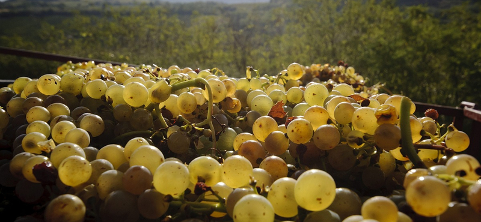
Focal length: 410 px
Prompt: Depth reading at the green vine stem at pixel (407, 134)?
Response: around 17.0 cm

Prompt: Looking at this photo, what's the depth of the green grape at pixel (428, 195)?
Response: around 13.0 cm

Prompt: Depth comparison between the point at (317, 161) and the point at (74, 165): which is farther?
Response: the point at (317, 161)

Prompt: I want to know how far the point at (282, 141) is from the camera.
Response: around 19.6 cm

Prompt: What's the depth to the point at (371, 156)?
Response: around 19.3 cm

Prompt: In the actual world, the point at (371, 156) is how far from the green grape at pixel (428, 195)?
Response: around 6.4 cm

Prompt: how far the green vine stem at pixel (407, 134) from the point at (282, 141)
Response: around 5.6 cm

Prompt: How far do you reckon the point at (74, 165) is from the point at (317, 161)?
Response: around 10.8 cm

